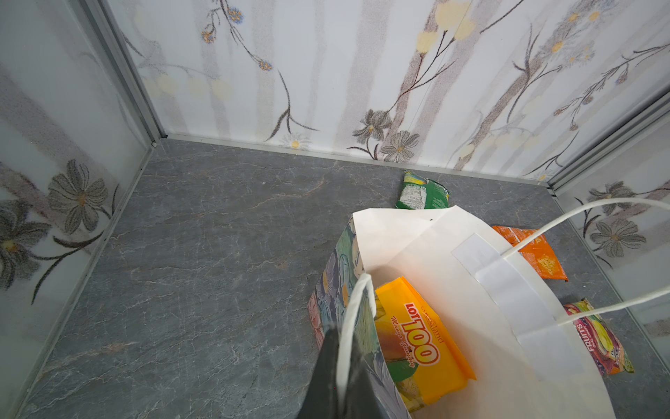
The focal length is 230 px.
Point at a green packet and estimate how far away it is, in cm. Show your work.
Position in the image: (424, 194)
Edge pixels: (402, 189), (448, 202)
Apparent size = sqrt((448 - 402)^2 + (202 - 189)^2) = 48 px
Real size ≈ 11.8 cm
Distance = focal length * real size / apparent size = 230 * 11.8 / 48 = 56.5 cm
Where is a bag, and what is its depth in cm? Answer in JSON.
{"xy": [506, 319], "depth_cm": 23.1}
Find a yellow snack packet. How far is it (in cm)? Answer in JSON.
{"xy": [429, 367], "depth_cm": 27.8}
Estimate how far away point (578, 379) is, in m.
0.18
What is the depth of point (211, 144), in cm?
54.0
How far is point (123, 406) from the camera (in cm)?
28.9
